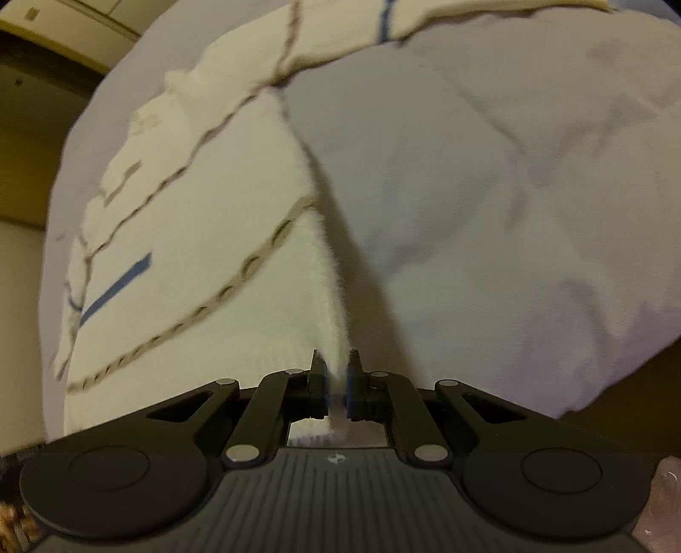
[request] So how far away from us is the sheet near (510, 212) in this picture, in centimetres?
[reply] 17.9 centimeters
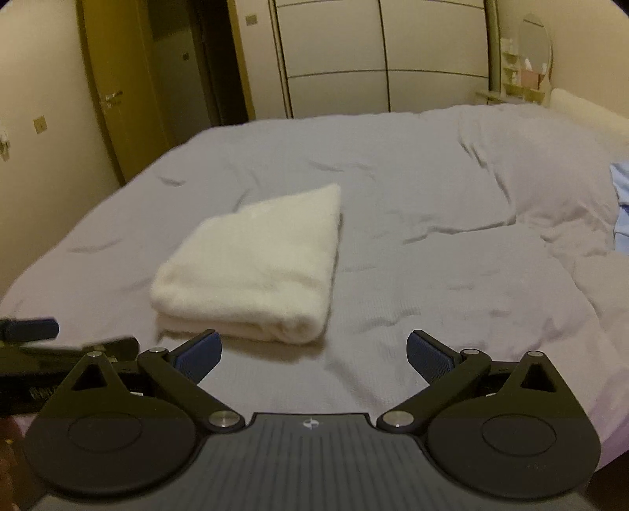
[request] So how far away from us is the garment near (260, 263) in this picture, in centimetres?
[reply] 33.9 centimeters
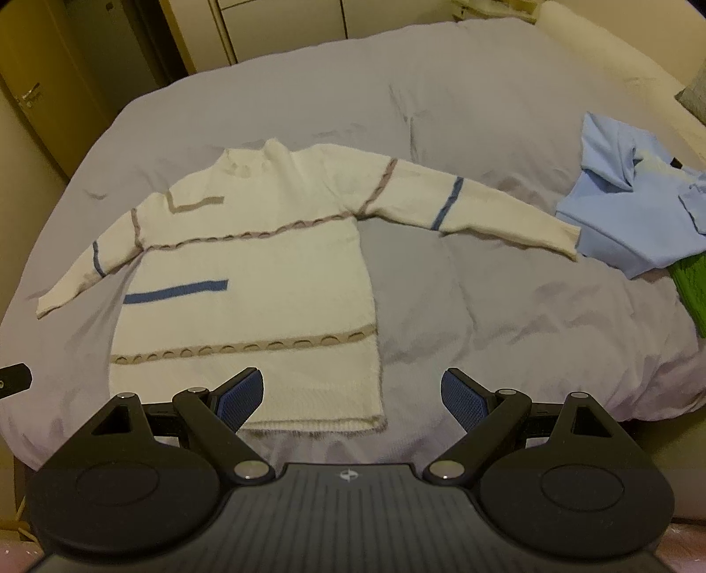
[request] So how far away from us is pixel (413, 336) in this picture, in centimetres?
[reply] 44.8 centimeters
